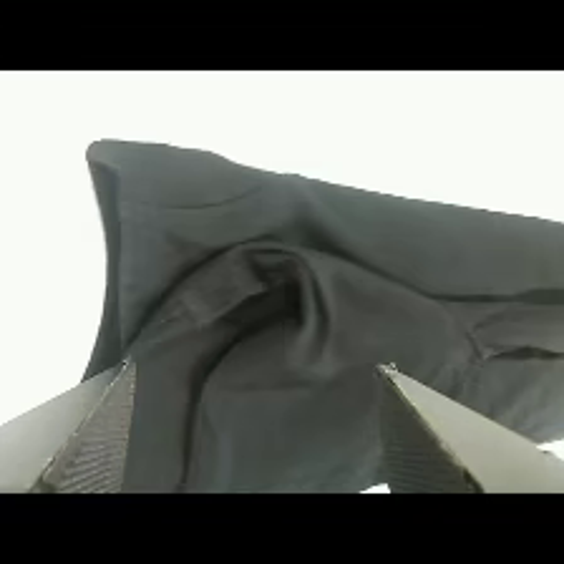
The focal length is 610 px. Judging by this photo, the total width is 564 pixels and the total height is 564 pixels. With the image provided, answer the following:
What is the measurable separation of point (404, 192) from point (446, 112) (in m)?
0.046

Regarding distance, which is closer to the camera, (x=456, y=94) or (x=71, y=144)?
(x=71, y=144)

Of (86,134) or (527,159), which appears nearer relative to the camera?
(86,134)

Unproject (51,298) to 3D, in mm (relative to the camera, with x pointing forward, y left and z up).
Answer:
(238, 83, -3)

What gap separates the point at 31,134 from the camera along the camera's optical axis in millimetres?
216

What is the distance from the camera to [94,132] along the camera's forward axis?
22.6 centimetres

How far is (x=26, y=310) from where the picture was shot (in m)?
0.235

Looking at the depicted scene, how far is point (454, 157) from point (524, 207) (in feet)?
0.241

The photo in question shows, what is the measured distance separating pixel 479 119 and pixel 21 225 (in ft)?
0.780

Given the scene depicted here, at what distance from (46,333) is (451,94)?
227mm

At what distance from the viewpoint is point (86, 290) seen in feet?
0.802

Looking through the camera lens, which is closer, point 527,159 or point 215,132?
point 215,132

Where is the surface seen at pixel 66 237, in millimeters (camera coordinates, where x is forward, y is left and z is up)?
(233, 76, 21)

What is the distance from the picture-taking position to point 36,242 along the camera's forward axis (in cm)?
22.8

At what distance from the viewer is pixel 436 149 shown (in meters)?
0.315

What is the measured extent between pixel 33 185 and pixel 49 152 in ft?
0.043

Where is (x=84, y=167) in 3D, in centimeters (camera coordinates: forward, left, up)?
(22.8, 6.7, 4.7)

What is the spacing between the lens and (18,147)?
0.215 meters

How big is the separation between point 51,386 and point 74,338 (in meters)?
0.022

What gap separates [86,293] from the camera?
24.5 cm

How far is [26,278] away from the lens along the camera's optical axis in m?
0.231
